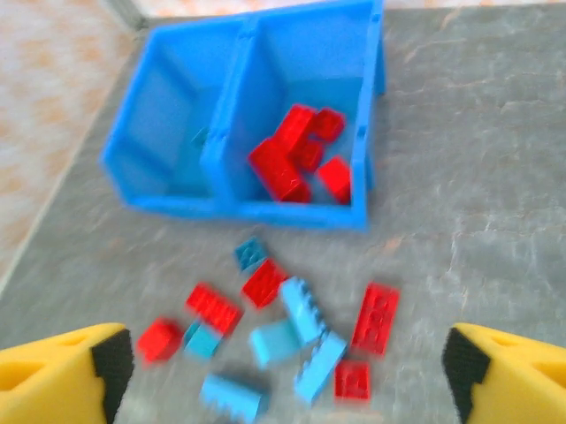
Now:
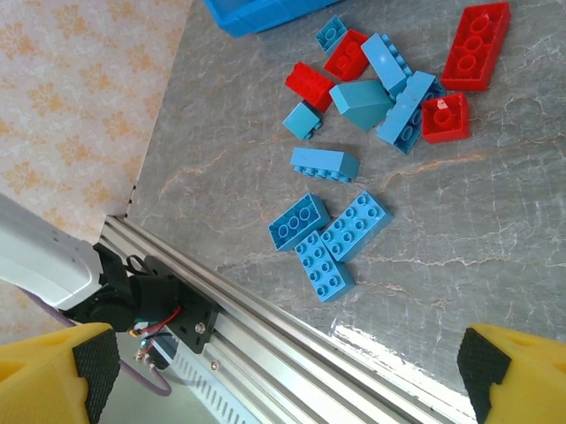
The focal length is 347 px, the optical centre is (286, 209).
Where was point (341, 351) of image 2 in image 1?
out of view
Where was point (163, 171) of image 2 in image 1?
[21, 336]
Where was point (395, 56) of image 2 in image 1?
[312, 306]
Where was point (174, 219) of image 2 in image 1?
hidden
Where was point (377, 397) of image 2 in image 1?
out of view
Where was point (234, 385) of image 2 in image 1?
out of view
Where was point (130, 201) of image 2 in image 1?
out of view
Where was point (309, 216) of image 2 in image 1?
out of view
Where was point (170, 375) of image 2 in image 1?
out of view
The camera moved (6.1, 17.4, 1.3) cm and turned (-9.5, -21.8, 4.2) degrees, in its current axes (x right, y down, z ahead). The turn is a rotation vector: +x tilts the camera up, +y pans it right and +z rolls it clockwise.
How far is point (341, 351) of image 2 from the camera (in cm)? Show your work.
Match in image 1: out of view, so can't triangulate
Estimated depth: about 32.2 cm
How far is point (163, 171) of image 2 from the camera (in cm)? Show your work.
Match in image 1: (21, 336)
Lens distortion: small
Without the rotation = (21, 336) rotated by (9.5, 21.8, -4.2) degrees = (201, 269)
Disparity in y = 269 - 171 = 98 px
Pixels from centre = 269 - 209 = 60 px
Depth = (focal length * move down - pixels from centre * move ahead) / disparity = (347 * 17.4 - 60 * 1.3) / 98 = (6037.8 - 78) / 98 = 5959.8 / 98 = 60.8 cm
